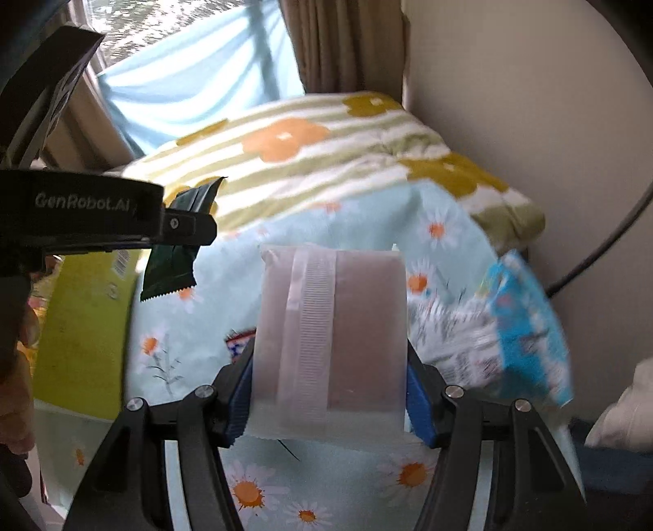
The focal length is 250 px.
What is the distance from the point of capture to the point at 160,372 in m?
0.201

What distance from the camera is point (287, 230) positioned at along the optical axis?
28.1 centimetres

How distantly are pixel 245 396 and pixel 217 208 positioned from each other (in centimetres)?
61.6

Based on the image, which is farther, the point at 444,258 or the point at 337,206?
the point at 337,206

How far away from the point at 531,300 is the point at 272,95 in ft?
4.787

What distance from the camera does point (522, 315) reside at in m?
0.117

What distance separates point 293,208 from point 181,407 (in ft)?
1.712

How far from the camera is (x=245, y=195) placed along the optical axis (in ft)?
1.997

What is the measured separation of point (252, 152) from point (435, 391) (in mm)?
822

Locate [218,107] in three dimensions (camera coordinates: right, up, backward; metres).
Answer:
(-0.595, 0.937, -1.039)

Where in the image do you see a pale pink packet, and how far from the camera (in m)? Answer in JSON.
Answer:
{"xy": [333, 339], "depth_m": 0.101}

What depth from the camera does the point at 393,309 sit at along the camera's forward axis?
10.8 cm

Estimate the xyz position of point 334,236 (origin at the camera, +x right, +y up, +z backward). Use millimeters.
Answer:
(7, 46, -266)

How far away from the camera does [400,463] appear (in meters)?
0.148

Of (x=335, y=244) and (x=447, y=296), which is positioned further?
(x=335, y=244)

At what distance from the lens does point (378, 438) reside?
8.8cm

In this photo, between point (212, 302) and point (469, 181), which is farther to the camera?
point (469, 181)

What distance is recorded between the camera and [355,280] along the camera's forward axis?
0.369 feet
